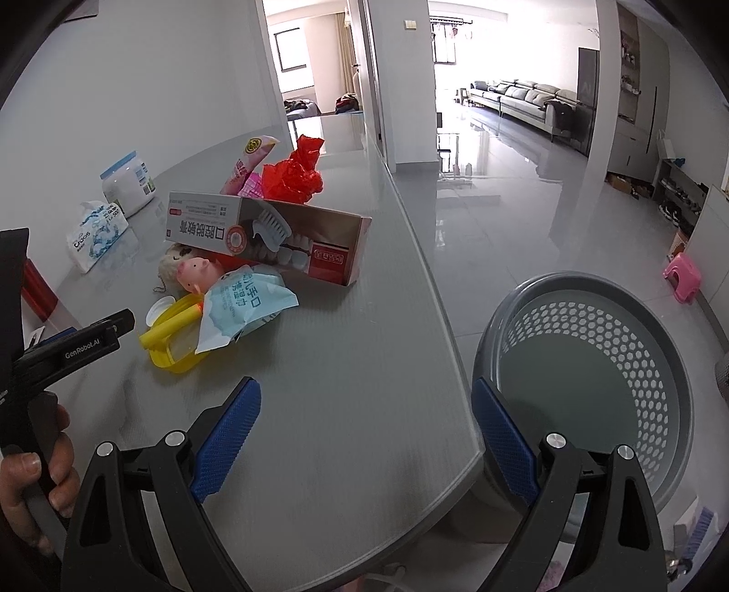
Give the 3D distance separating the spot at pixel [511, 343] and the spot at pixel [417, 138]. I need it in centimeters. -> roughly 224.9 centimeters
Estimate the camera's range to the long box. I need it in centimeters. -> roughly 20.7 centimeters
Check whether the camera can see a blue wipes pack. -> yes
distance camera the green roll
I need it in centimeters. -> not in this picture
